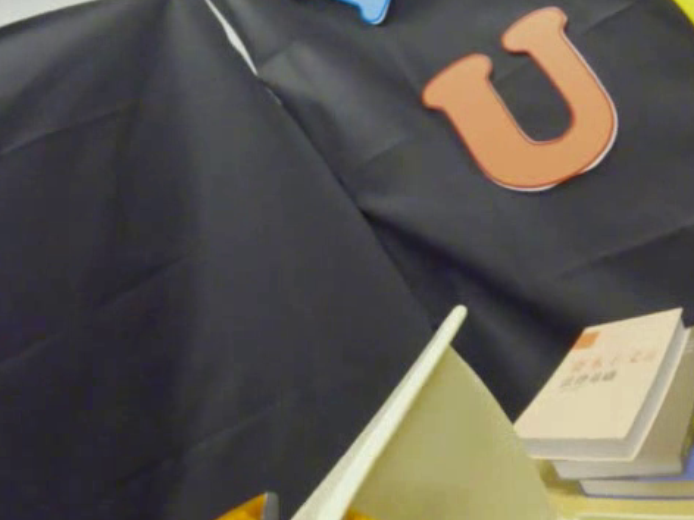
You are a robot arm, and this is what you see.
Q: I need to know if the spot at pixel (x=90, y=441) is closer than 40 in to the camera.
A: yes
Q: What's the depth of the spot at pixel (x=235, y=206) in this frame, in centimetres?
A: 96.6 cm
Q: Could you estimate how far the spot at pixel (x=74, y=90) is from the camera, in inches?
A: 33.0 in
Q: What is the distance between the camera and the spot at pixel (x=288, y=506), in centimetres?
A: 86.9 cm
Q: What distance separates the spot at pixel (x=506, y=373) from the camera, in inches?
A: 40.9 in
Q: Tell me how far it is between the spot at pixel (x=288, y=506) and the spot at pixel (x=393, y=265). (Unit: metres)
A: 0.654 m
